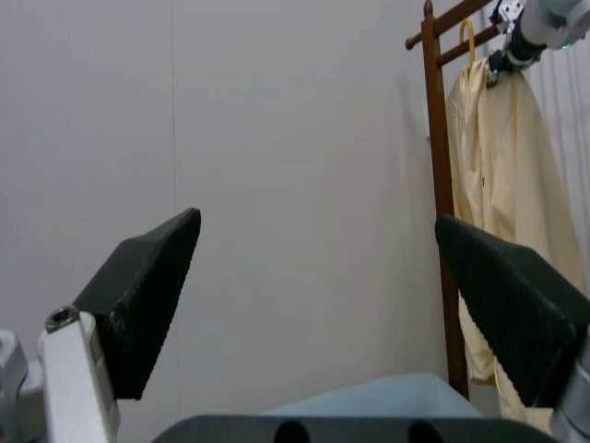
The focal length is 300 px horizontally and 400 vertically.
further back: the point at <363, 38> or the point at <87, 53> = The point at <363, 38>.
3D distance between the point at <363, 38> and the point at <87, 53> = 27 inches.
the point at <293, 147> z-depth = 29 inches.
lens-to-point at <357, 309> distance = 31 inches.
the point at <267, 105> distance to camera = 28 inches.
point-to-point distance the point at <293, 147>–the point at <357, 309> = 14 inches.
